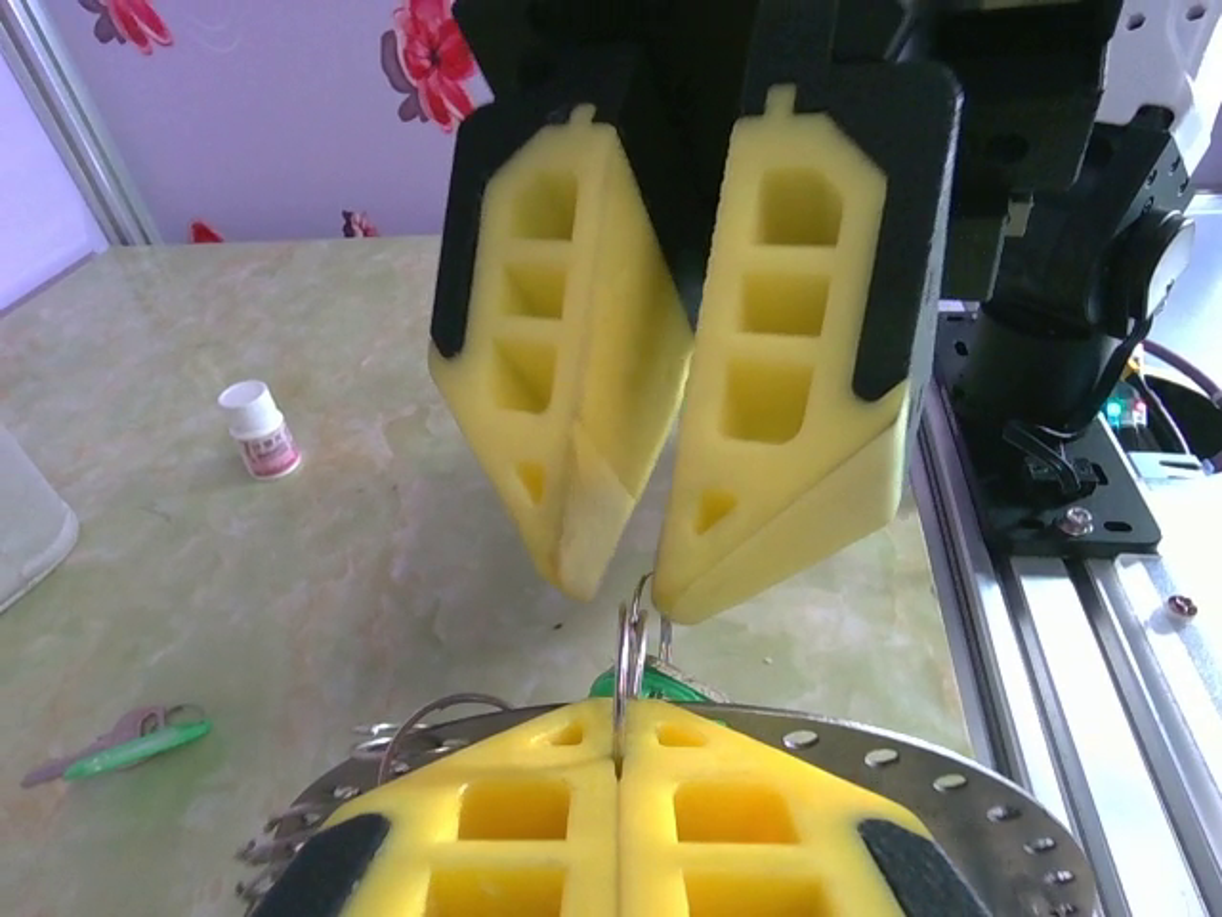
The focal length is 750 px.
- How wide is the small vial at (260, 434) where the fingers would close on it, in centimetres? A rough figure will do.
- 3 cm
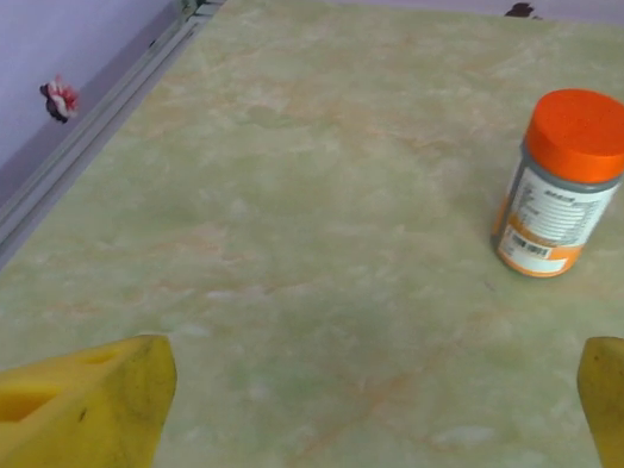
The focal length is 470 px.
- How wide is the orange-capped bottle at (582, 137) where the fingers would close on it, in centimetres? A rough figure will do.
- 5 cm
